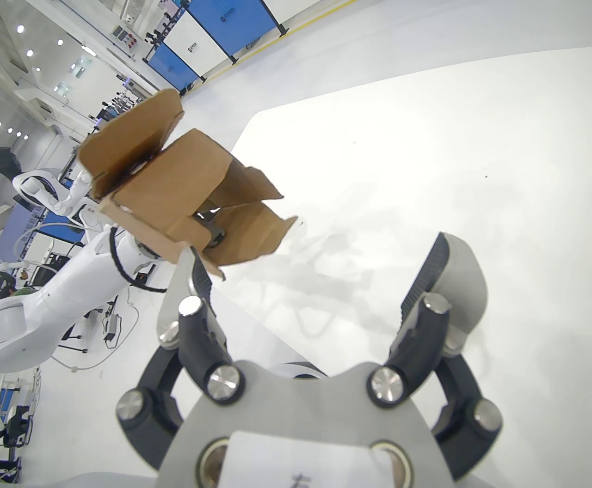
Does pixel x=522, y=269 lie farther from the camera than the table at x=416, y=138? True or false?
false

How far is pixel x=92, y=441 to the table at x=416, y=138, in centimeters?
331.0 cm

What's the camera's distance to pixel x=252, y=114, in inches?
107.3 in

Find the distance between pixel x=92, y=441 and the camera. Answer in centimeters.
175.7 cm

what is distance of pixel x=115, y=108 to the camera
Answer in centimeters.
509.0 cm

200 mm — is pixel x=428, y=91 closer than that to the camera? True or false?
false

